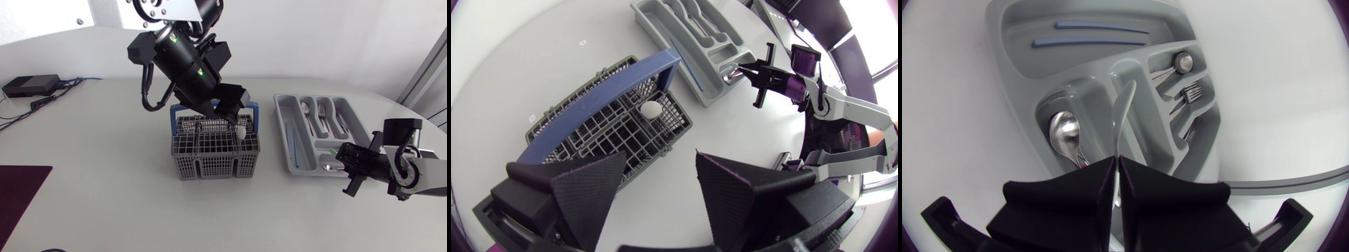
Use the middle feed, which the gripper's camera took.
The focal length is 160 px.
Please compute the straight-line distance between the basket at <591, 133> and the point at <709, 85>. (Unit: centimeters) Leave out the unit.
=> 31.4
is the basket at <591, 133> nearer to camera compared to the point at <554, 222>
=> No
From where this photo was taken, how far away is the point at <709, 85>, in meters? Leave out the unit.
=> 0.402
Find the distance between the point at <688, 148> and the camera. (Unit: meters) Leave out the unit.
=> 0.344
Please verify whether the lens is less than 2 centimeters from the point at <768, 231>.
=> No
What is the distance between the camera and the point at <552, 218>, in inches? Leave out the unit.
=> 1.3
